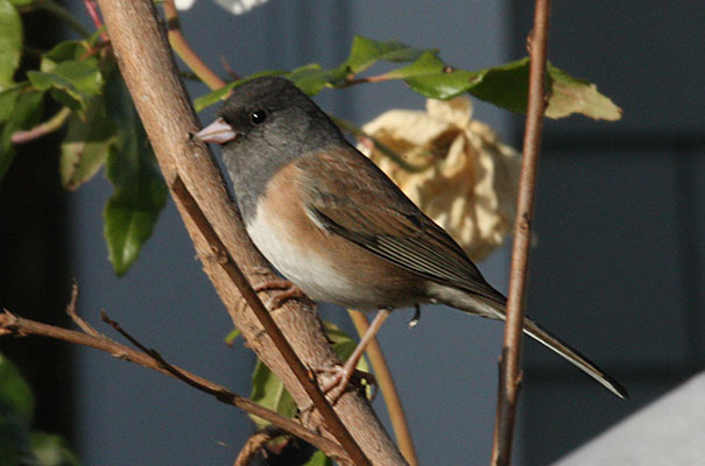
[request] how long is the small bird at pixel column 345, row 220
[reply] Around 13.8cm
